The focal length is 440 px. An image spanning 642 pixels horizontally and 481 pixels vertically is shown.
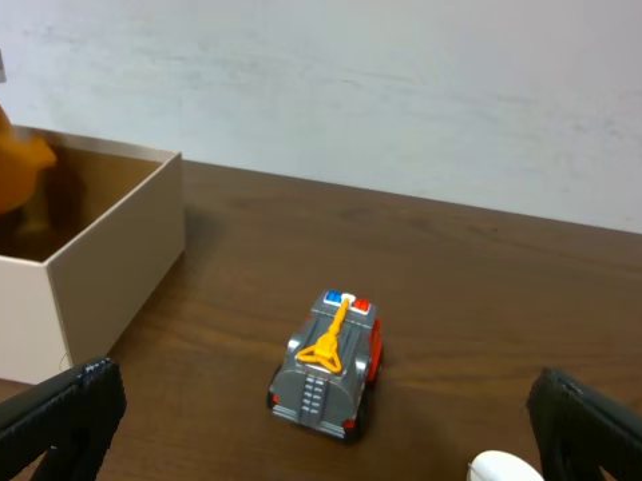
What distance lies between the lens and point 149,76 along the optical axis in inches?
22.39

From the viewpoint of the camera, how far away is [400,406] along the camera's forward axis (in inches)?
11.88

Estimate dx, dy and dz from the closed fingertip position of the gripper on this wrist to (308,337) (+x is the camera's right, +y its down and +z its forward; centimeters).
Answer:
(-0.8, 2.3, 16.1)

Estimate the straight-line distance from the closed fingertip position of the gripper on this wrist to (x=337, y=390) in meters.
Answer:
0.152

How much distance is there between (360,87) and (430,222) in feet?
0.625

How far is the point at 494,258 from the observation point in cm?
49.4

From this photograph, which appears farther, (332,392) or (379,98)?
(379,98)

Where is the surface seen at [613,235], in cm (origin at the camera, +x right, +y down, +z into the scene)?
(39.6, -0.6, 58.2)

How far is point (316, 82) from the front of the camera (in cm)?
54.3

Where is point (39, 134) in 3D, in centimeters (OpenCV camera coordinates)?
(-25.3, -9.5, 38.6)

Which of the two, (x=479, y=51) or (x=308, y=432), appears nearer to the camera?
(x=308, y=432)

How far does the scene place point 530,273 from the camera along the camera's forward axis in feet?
1.557

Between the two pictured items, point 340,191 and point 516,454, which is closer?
point 516,454

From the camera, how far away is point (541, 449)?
0.301 ft

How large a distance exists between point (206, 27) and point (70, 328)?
0.412 metres

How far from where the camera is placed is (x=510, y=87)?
51.6 centimetres

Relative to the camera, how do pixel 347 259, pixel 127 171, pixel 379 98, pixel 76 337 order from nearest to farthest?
pixel 76 337, pixel 127 171, pixel 347 259, pixel 379 98

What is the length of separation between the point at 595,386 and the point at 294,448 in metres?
0.245

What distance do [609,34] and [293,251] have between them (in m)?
0.424

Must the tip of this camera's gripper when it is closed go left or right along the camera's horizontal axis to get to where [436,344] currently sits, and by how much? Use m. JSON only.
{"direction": "right", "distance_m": 0.096}

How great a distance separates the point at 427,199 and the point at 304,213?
0.188m

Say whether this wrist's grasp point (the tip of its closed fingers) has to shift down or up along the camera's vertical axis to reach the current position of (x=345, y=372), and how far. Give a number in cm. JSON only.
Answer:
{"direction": "down", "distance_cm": 3.8}

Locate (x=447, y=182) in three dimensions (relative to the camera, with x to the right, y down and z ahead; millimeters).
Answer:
(172, -79, 589)

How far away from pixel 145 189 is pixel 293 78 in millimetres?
293

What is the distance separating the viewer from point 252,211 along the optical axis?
1.699ft

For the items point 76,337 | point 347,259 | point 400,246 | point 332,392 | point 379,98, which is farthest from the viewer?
point 379,98

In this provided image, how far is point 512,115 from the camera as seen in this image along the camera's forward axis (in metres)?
0.533
